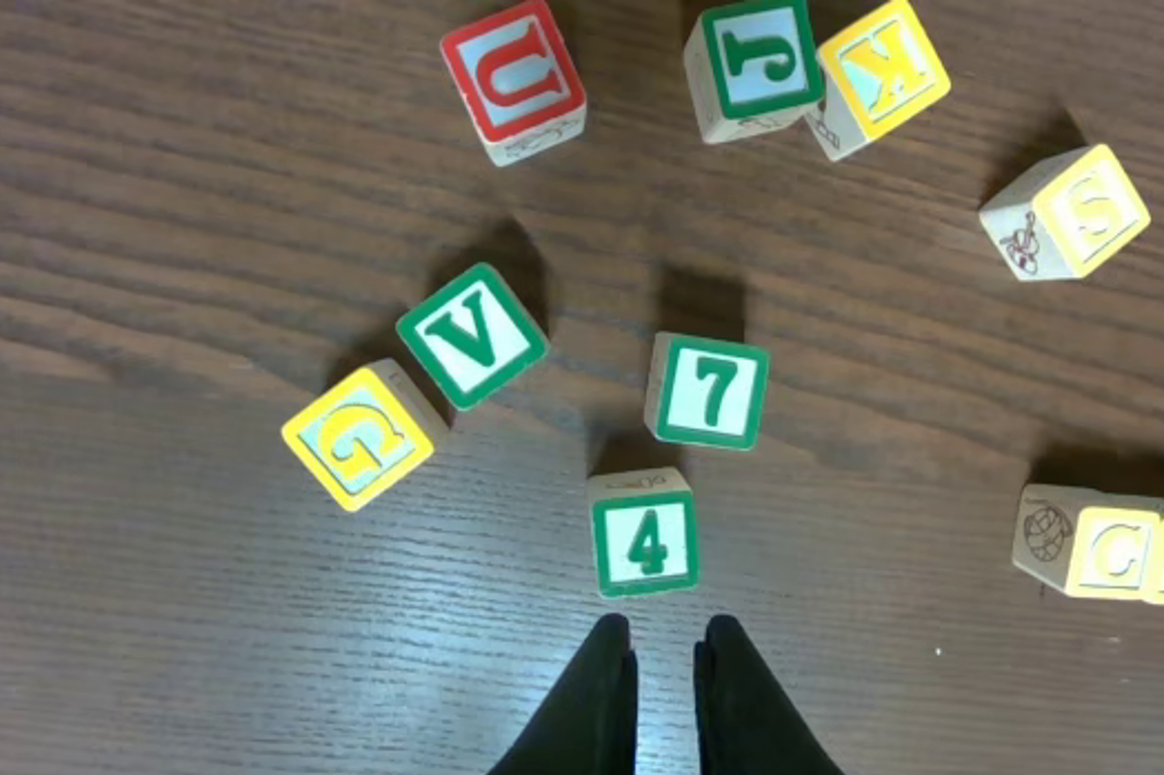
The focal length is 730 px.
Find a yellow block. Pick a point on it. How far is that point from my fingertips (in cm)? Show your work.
Where the fingertips would meet: at (653, 655), depth ≈ 9.5 cm
Yellow block: at (1091, 212), depth ≈ 21.5 cm
Ahead = object depth - fingertip depth = 21.5 - 9.5 = 12.0 cm
Right of the fingertips ≈ 13.1 cm
Down from the fingertips ≈ -9.0 cm
Distance = √(ahead² + right² + down²) = √(12.0² + 13.1² + (-9.0)²) = 19.9 cm
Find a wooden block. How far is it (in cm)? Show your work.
Location: (372, 429)
Opposite edges: (331, 389), (400, 476)
Apparent size = √((400 - 331)² + (476 - 389)²) = 111 px
Physical size ≈ 3.0 cm
Depth = focal length · physical size / apparent size = 730 · 3.0 / 111 = 19.7 cm
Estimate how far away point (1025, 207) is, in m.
0.217
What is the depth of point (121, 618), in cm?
22.1
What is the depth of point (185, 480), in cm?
21.8
